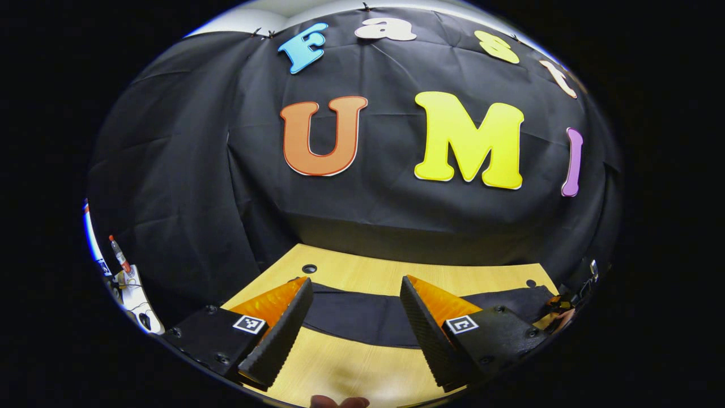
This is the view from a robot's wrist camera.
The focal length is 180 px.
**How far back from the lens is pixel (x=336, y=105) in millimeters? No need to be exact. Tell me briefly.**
Pixel (x=336, y=105) is at a depth of 482 mm.

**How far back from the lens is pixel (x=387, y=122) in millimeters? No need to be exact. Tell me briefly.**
Pixel (x=387, y=122) is at a depth of 460 mm.

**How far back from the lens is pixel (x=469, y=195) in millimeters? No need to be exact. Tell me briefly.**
Pixel (x=469, y=195) is at a depth of 458 mm.

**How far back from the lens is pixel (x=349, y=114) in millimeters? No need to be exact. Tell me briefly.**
Pixel (x=349, y=114) is at a depth of 480 mm.

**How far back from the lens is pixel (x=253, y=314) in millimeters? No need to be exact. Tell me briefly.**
Pixel (x=253, y=314) is at a depth of 75 mm.

